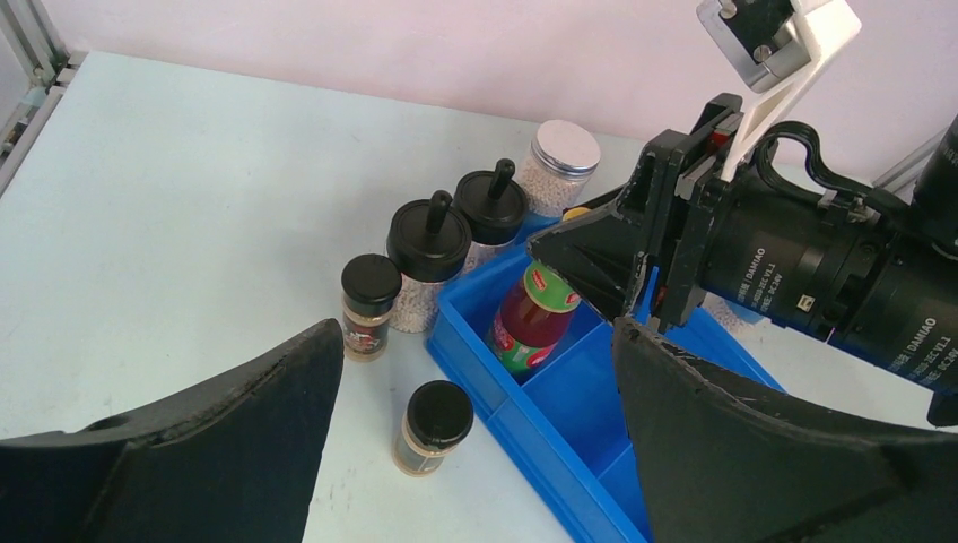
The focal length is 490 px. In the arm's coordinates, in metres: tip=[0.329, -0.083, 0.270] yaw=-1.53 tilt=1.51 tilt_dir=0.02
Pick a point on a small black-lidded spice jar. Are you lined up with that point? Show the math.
Small black-lidded spice jar: at (371, 272)
Going straight down, the gripper lands at: (387, 498)
Error right in the picture ≈ -0.035 m
Error up in the picture ≈ 0.124 m
Picture right, in the arm's axes = (cos(yaw), sin(yaw)) = (cos(-1.53), sin(-1.53)) = (0.041, -0.999)
Picture up, in the arm's axes = (-sin(yaw), cos(yaw)) = (0.999, 0.041)
Move = error right × picture right + error up × picture up = -0.035 × (0.041, -0.999) + 0.124 × (0.999, 0.041) = (0.122, 0.040) m
Goal = tip + move = (0.329, -0.083) + (0.122, 0.040) = (0.451, -0.043) m
Distance to move = √(0.122² + 0.040²) = 0.128 m
Lined up (within 0.02 m)? 0.128 ≥ 0.02, so no
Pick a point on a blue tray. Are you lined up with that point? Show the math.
Blue tray: at (557, 449)
Going straight down, the gripper lands at: (387, 498)
Error right in the picture ≈ 0.101 m
Error up in the picture ≈ 0.019 m
Picture right, in the arm's axes = (cos(yaw), sin(yaw)) = (cos(-1.53), sin(-1.53)) = (0.041, -0.999)
Picture up, in the arm's axes = (-sin(yaw), cos(yaw)) = (0.999, 0.041)
Move = error right × picture right + error up × picture up = 0.101 × (0.041, -0.999) + 0.019 × (0.999, 0.041) = (0.023, -0.100) m
Goal = tip + move = (0.329, -0.083) + (0.023, -0.100) = (0.352, -0.183) m
Distance to move = √(0.023² + (-0.100)²) = 0.103 m
Lined up (within 0.02 m)? 0.103 ≥ 0.02, so no
